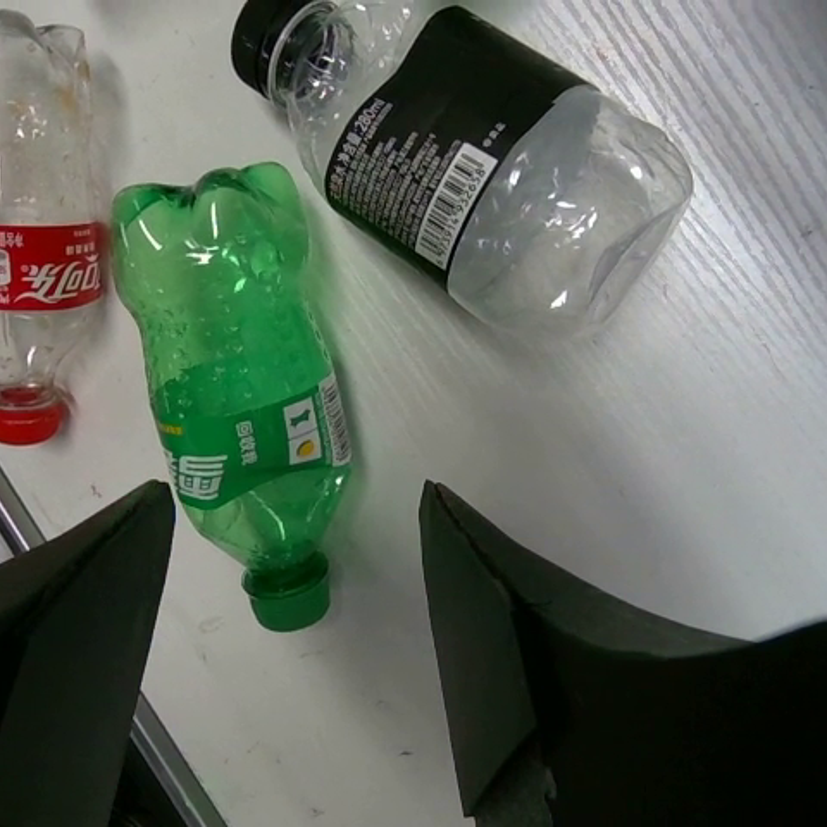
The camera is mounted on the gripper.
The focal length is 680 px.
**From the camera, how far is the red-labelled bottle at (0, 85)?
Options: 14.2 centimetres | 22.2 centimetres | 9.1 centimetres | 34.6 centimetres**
22.2 centimetres

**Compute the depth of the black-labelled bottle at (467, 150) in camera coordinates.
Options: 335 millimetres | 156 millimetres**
156 millimetres

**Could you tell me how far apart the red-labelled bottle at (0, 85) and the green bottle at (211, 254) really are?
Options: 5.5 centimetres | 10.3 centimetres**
10.3 centimetres

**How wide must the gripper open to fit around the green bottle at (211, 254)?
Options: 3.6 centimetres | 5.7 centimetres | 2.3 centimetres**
5.7 centimetres

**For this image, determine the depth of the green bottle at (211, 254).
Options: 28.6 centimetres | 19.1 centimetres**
19.1 centimetres

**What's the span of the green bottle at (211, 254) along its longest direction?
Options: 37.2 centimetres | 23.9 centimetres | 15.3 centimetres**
15.3 centimetres

